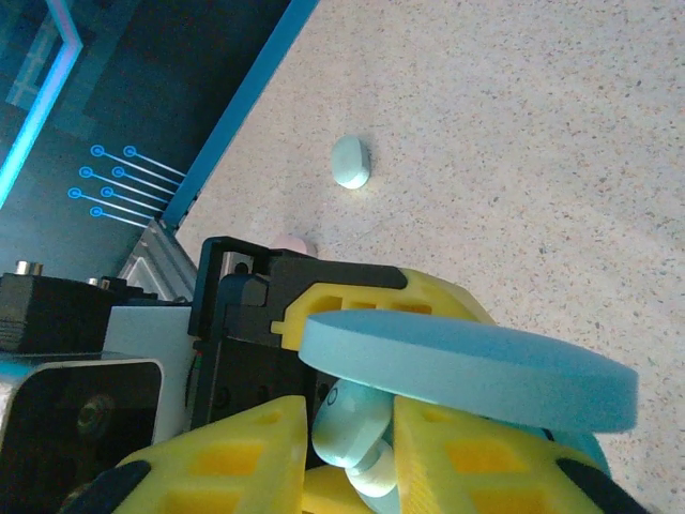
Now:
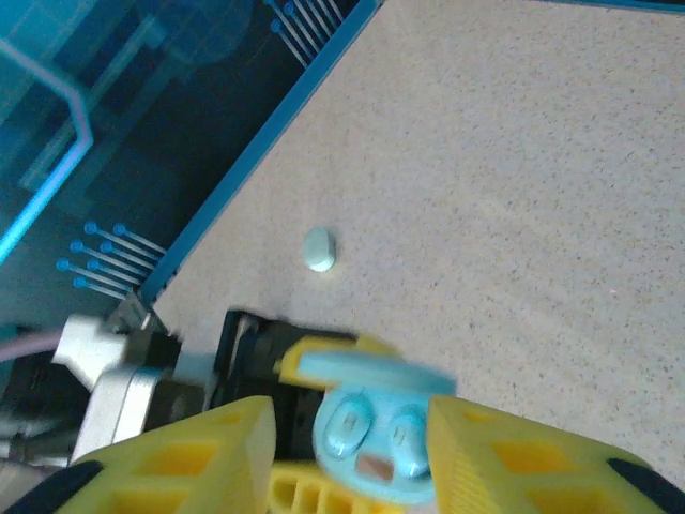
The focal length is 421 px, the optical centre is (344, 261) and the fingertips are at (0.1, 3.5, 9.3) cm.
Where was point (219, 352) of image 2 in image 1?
[195, 303]
